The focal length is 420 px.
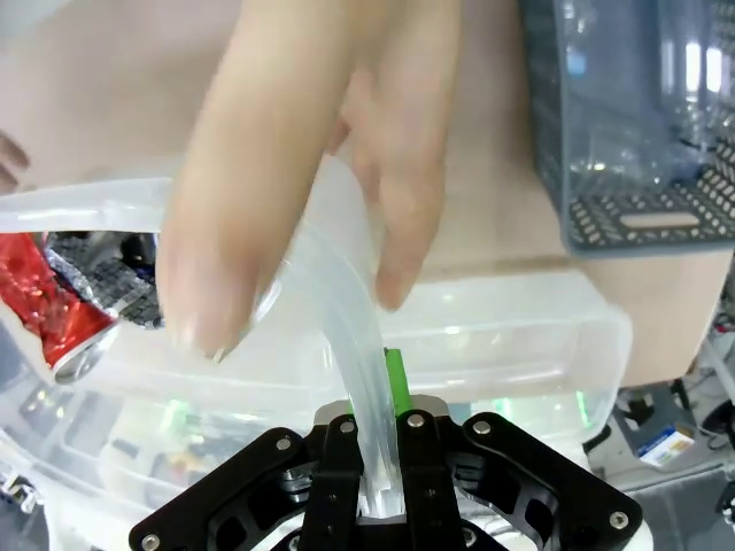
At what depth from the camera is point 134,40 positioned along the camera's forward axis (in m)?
0.310

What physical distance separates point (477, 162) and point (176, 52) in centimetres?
30.1

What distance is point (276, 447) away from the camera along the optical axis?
0.337 ft

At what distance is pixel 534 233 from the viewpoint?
0.394 m

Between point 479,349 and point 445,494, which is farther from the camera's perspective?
point 479,349

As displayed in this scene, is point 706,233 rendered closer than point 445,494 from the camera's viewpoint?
No

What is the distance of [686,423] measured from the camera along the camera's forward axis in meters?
1.267

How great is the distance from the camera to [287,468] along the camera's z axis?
0.097 m

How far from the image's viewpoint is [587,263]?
40.7cm

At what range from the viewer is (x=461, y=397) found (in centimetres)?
54.3

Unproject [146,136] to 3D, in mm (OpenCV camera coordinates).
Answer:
(-228, -152, 368)

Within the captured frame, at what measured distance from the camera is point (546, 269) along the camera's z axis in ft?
1.368

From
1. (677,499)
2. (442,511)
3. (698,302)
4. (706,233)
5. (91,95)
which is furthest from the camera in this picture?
(677,499)

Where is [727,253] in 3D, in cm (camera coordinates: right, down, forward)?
(44.0, -3.8, 37.1)

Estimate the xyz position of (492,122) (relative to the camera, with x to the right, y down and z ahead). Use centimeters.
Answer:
(10.9, -14.2, 33.6)

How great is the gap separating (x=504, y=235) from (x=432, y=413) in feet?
1.057

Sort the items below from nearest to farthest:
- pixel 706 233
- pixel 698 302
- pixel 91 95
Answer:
pixel 706 233 → pixel 91 95 → pixel 698 302

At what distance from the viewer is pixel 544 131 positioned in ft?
0.947

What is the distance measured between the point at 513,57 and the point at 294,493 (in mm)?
349

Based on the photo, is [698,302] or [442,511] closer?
[442,511]

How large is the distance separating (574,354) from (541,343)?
53 millimetres

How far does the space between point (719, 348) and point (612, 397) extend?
5.887 feet

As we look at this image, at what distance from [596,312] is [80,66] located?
572 mm
